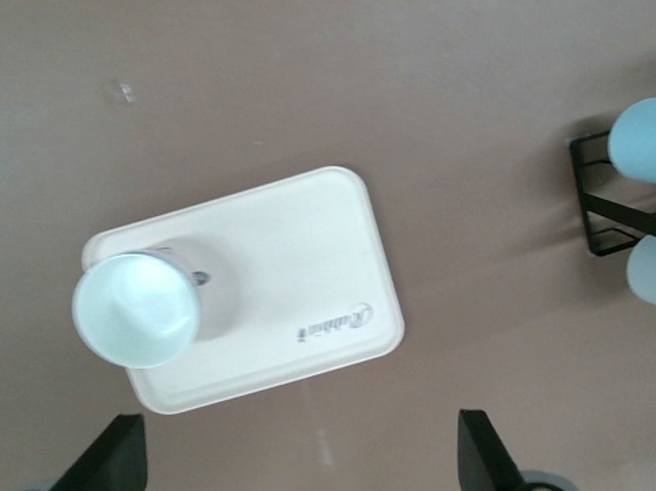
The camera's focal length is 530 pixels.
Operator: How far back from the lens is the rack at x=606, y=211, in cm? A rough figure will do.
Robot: about 51 centimeters
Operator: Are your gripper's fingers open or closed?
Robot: Open, spread apart
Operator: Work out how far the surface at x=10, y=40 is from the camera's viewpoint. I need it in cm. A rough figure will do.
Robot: about 51 centimeters
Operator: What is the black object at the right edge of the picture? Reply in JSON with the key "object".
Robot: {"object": "wire rack"}
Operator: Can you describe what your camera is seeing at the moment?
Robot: A pale cup sits on the left end of a white rectangular tray on a brownish surface, with a black wire rack holding light blue rounded items at the right and two dark gripper fingers at the bottom.
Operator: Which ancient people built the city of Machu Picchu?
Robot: The Inca
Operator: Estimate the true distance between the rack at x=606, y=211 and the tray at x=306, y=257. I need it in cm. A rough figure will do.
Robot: about 31 centimeters
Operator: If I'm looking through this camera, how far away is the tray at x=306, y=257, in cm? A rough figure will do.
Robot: about 57 centimeters
